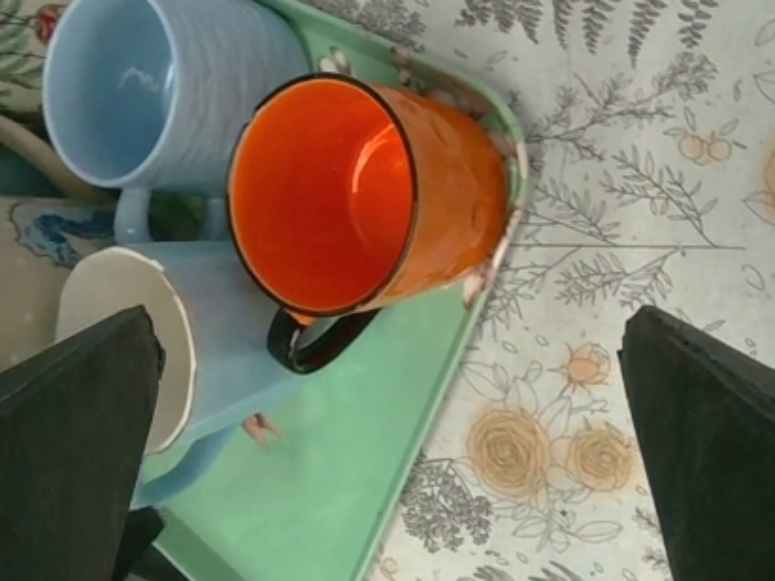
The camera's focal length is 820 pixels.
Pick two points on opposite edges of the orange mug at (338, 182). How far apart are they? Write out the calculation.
Physical size ~ 9.2 cm
Endpoints: (277, 88), (412, 294)
Apparent size = sqrt((412 - 277)**2 + (294 - 88)**2) = 246 px
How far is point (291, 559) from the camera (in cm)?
42.6
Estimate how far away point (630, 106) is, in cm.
32.7
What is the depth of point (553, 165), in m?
0.345
